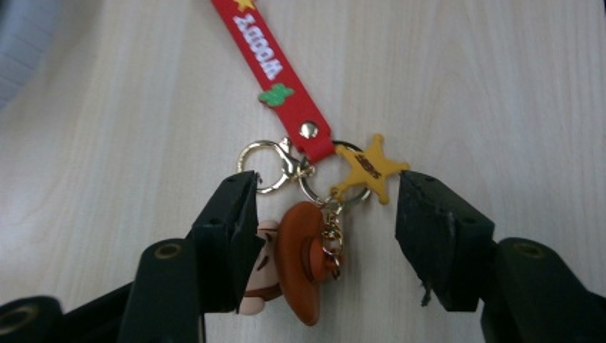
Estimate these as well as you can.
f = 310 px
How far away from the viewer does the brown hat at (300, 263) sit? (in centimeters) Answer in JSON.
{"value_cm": 10.6}

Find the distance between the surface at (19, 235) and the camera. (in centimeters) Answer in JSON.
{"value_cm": 13.9}

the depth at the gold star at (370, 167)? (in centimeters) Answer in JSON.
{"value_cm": 12.4}

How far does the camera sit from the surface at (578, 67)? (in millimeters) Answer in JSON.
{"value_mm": 131}

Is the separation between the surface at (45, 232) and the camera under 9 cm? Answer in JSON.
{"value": false}

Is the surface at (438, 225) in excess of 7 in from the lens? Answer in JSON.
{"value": false}

